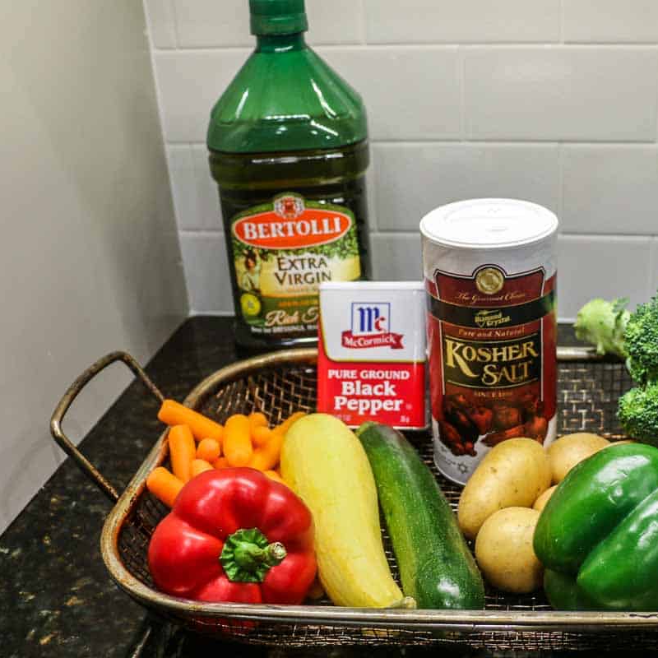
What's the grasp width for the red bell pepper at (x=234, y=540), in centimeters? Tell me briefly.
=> Roughly 8.3cm.
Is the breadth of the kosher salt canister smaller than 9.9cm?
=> Yes.
